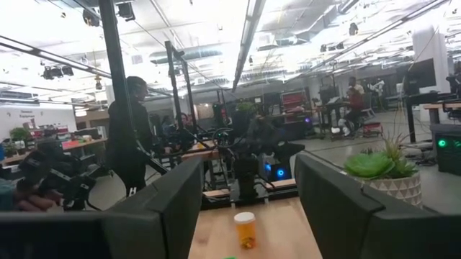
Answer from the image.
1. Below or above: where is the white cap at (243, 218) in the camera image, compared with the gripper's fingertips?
below
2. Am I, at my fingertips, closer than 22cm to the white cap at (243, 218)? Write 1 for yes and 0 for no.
0
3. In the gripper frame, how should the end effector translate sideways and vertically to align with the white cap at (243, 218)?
right 1.7cm, down 31.0cm
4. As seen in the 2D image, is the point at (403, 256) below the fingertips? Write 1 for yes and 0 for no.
1
